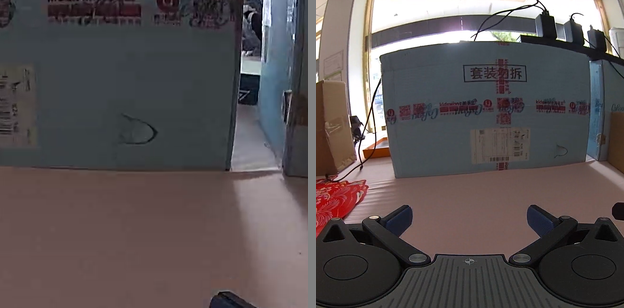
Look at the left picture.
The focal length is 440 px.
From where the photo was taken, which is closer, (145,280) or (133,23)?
(145,280)

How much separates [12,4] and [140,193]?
18.3cm

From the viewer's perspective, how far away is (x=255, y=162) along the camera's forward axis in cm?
41.2

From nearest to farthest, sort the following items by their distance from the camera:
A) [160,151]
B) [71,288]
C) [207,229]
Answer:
[71,288], [207,229], [160,151]

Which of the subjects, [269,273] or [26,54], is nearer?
[269,273]

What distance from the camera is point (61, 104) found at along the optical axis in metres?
0.36

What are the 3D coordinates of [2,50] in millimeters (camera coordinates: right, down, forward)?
(-122, -88, 347)

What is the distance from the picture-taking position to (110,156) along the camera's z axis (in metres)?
0.38

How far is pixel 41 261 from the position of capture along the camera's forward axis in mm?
256

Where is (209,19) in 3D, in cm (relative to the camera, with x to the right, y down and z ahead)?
(4.6, -10.5, 33.9)

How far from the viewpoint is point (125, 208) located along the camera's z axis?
0.32 meters

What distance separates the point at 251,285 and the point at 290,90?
0.604 ft

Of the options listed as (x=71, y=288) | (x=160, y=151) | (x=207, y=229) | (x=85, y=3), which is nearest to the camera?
(x=71, y=288)

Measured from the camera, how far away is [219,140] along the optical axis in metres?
0.38

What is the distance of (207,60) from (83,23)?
10.3 cm

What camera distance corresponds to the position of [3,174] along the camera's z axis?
36.5cm

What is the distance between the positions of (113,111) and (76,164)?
0.06m

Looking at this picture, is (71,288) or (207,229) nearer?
(71,288)

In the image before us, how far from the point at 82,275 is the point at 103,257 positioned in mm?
22

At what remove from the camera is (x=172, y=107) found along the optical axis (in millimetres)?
366

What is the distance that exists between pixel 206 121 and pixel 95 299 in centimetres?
19.1

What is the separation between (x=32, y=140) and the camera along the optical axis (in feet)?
1.23

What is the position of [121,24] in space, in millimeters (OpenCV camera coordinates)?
(-23, -102, 341)
